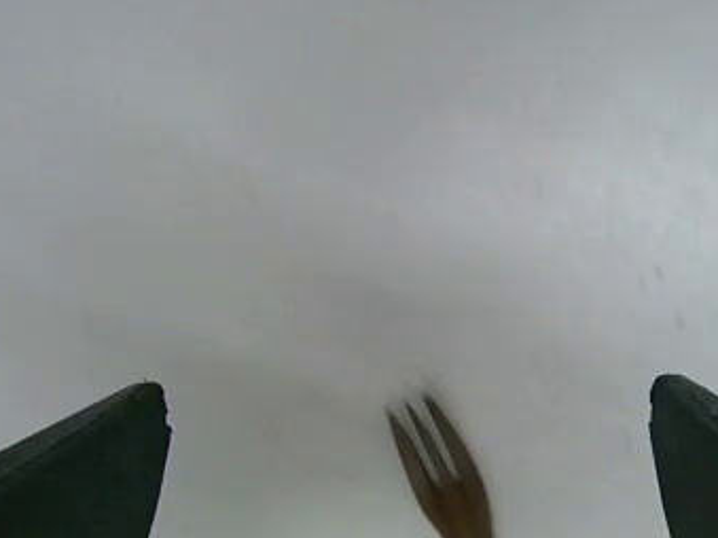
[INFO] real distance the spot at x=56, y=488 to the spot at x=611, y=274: 8.3 in.
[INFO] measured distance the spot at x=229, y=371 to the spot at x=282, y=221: 2.2 in.
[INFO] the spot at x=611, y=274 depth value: 11.0 in.
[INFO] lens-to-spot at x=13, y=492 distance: 3.9 in.
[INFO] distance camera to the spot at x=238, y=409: 11.9 in.
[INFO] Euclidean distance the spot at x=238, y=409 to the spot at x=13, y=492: 8.1 in.
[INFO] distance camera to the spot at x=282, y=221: 11.7 in.
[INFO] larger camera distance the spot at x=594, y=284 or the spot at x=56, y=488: The spot at x=594, y=284.
